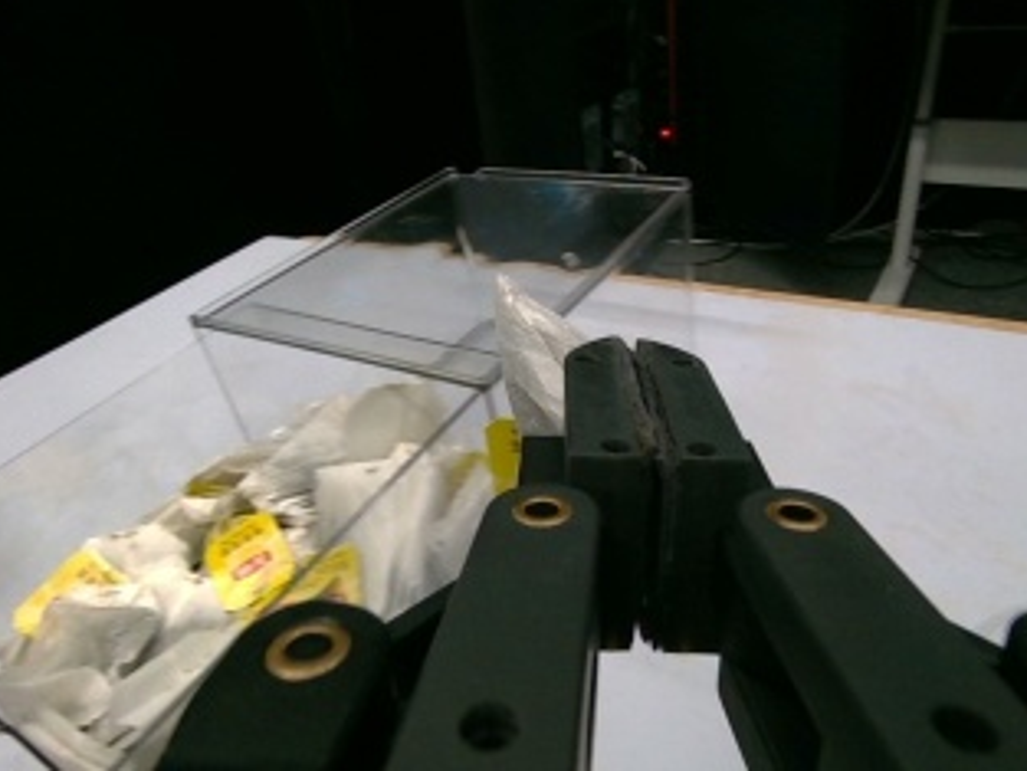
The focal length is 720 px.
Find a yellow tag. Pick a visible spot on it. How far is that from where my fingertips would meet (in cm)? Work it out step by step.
Where the fingertips would meet: at (626, 418), depth ≈ 11.2 cm
Yellow tag: at (251, 562), depth ≈ 25.9 cm
Ahead = object depth - fingertip depth = 25.9 - 11.2 = 14.7 cm
Right of the fingertips ≈ -12.5 cm
Down from the fingertips ≈ 6.1 cm
Distance = sqrt(ahead^2 + right^2 + down^2) = sqrt(14.7^2 + (-12.5)^2 + 6.1^2) = 20.2 cm
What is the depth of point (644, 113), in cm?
200.1
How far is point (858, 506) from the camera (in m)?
0.313
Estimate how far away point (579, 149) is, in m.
1.631
